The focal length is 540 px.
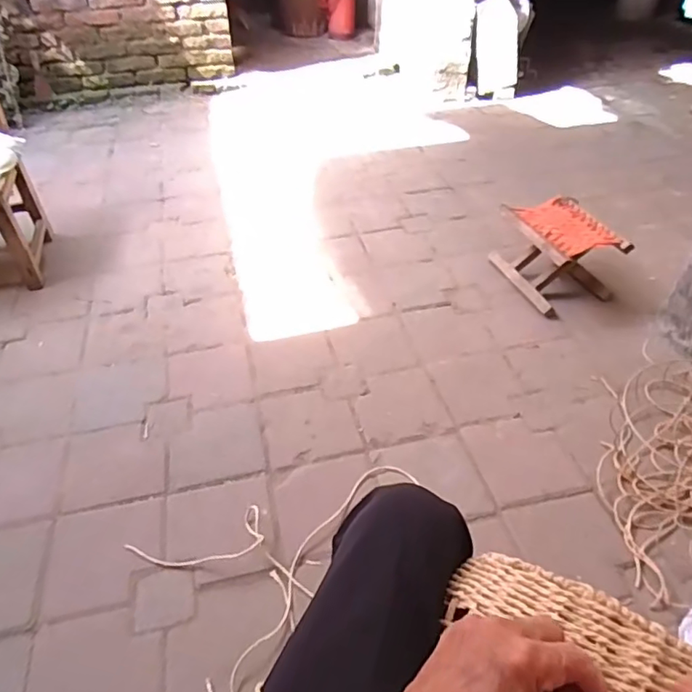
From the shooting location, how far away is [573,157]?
82.35 inches

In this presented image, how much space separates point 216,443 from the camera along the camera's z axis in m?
1.16

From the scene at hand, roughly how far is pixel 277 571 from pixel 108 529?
327 mm

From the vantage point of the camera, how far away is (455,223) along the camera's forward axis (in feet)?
5.97

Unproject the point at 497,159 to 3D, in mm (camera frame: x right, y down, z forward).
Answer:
(610, -751, 2180)

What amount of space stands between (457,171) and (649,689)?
2040 mm

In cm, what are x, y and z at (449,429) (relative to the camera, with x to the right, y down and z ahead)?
(22.4, 18.2, 117.2)

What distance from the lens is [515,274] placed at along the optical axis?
1557mm

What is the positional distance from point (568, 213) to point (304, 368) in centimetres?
86.2

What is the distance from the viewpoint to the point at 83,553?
96.1cm

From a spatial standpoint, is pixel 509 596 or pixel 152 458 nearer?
pixel 509 596

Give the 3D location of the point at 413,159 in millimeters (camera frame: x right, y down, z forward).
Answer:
(279, -774, 2247)

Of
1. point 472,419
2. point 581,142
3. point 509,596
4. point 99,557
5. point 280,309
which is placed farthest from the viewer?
point 581,142

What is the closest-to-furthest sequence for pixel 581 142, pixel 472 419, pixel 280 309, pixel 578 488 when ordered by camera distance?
pixel 578 488, pixel 472 419, pixel 280 309, pixel 581 142

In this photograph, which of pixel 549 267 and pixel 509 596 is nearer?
pixel 509 596

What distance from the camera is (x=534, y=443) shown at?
1158 millimetres

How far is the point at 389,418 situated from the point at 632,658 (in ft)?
2.78

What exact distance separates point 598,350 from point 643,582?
25.02 inches

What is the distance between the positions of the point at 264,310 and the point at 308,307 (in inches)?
4.75

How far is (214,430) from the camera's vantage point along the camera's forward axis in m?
1.18

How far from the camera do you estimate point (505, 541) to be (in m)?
0.98

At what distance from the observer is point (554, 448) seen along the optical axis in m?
1.15
